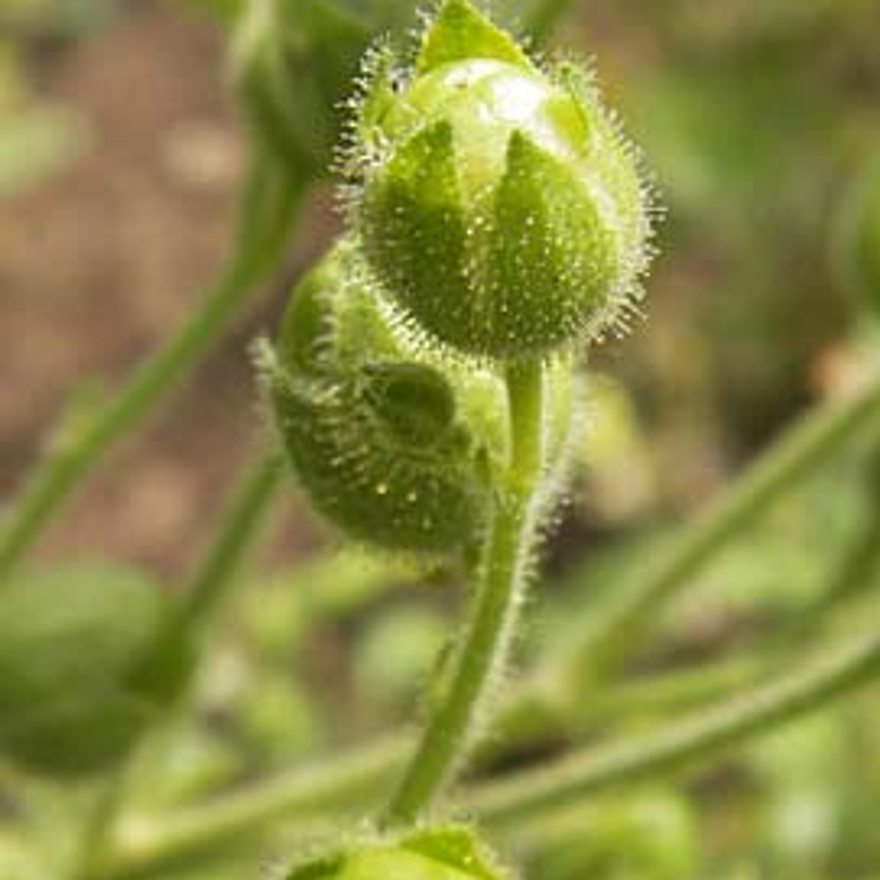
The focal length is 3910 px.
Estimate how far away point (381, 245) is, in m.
0.113
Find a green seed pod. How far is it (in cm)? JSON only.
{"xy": [495, 193], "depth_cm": 11.2}
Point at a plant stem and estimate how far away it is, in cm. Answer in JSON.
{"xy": [485, 605], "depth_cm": 12.2}
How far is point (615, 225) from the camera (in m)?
0.114
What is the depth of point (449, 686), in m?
0.124
